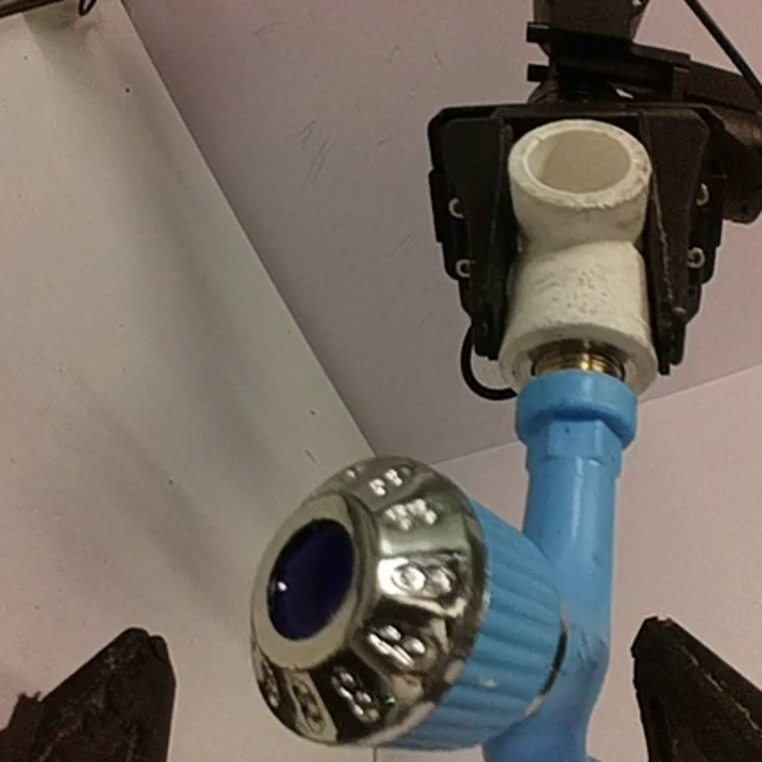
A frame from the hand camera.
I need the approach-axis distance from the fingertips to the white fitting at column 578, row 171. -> 0.088 m
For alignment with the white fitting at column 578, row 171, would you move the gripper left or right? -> Right
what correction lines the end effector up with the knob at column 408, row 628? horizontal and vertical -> Left 0.001 m; up 0.032 m
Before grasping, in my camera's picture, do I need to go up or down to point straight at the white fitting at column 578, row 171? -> Up
